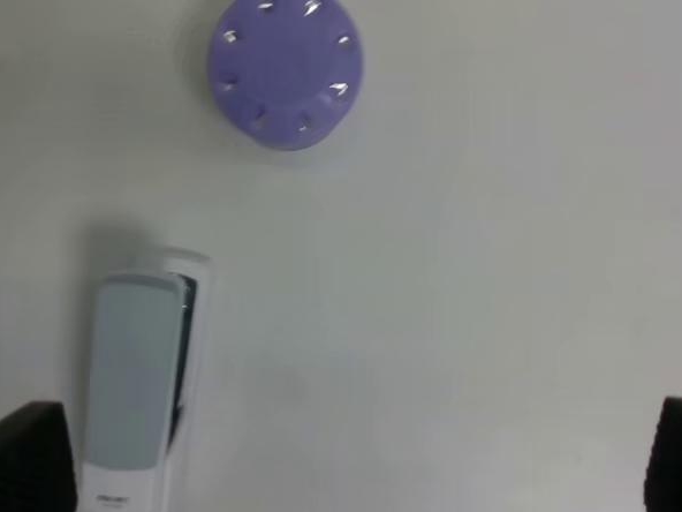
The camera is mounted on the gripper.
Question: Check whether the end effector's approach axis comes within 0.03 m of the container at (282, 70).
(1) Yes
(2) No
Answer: 2

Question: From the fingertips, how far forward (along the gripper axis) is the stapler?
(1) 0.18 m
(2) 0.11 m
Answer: 1

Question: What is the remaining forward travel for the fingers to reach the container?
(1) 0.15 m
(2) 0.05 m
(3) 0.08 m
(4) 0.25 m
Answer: 4

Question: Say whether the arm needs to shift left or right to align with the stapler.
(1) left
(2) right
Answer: 1

